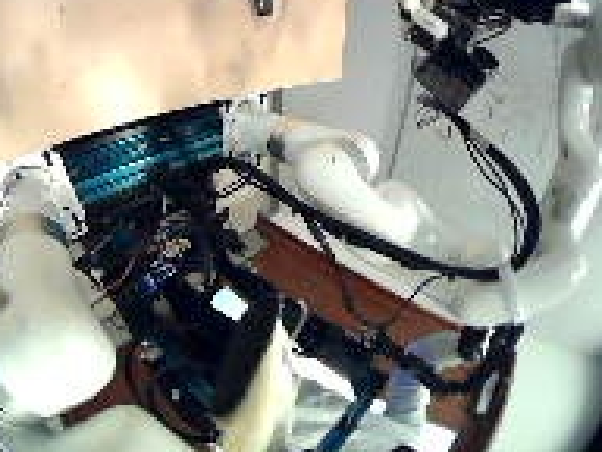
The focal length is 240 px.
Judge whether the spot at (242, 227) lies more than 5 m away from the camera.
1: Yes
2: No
2: No
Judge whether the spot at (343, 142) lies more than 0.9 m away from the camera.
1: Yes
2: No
2: No
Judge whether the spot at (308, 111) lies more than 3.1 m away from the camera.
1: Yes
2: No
2: No
